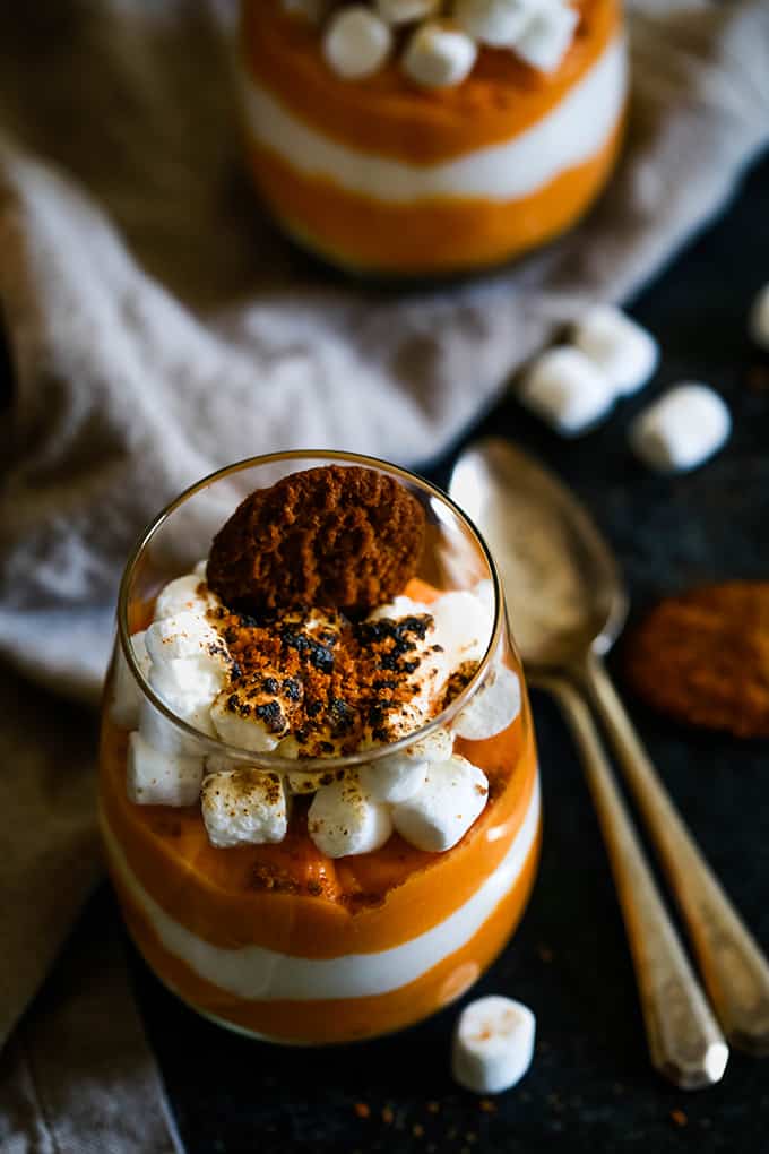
1. Depth estimate for the dessert in jar at (317,752), please.
~32 centimetres.
2. Depth estimate for the stemless wine glass at (288,889), please.
~32 centimetres.
3. Depth estimate for the gingersnap cookie at (318,543), please.
~33 centimetres.
4. Depth estimate for the spoon bowl at (541,556), please.
~43 centimetres.
5. Depth estimate for the spot at pixel (672,397), please.
~46 centimetres.
6. Depth estimate for the spot at pixel (510,22), please.
~42 centimetres.
7. Compute the depth of the spot at pixel (276,919) in camera coordinates.
~32 centimetres.
8. The spot at pixel (567,698) is less than 20 centimetres from camera, true? (Y/N)
N.
